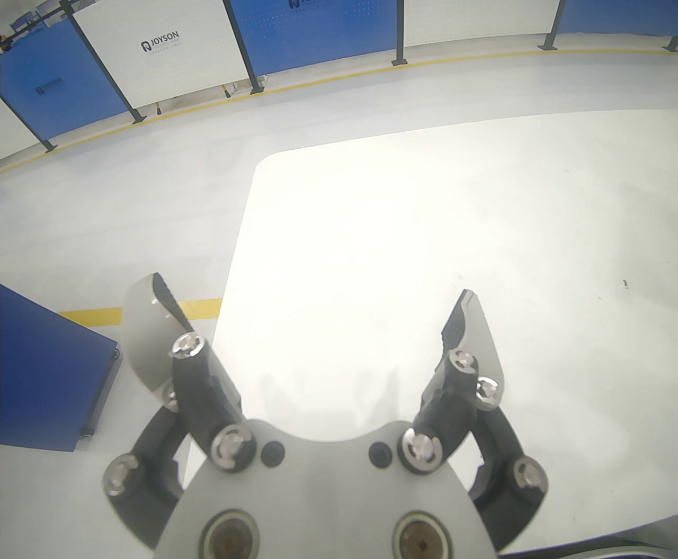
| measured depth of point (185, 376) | 74 millimeters |
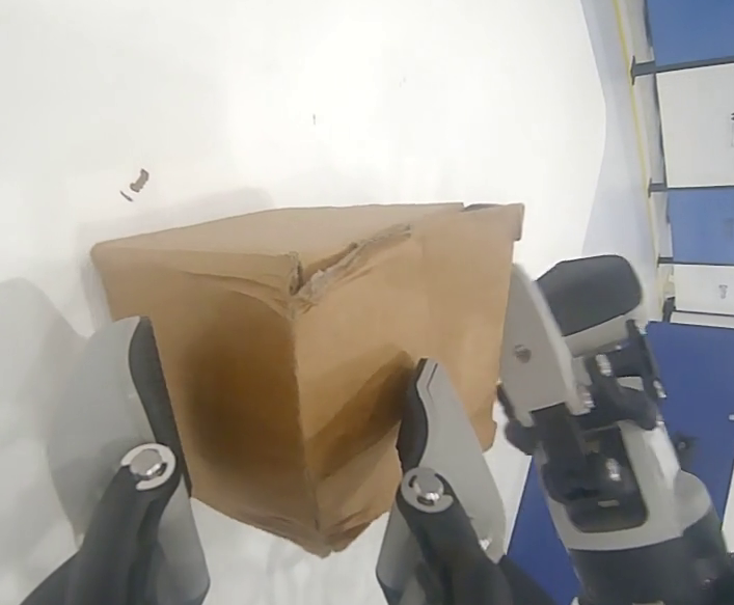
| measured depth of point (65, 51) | 132 millimeters |
